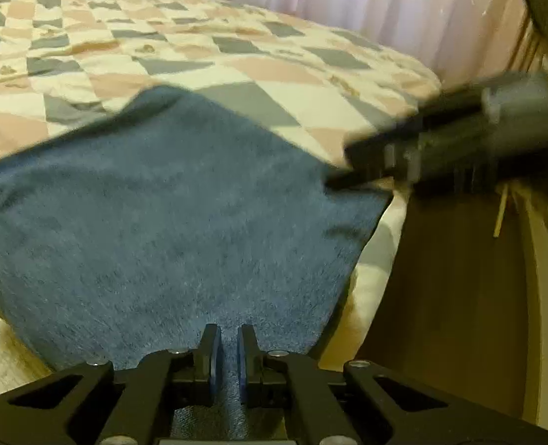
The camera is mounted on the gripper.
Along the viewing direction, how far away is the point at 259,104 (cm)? 58.1cm
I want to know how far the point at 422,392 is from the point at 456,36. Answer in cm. 186.9cm
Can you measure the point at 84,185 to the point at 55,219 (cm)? 3.6cm
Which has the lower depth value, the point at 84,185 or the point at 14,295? the point at 14,295
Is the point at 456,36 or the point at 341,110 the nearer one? the point at 341,110
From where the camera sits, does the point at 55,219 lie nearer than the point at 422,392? no
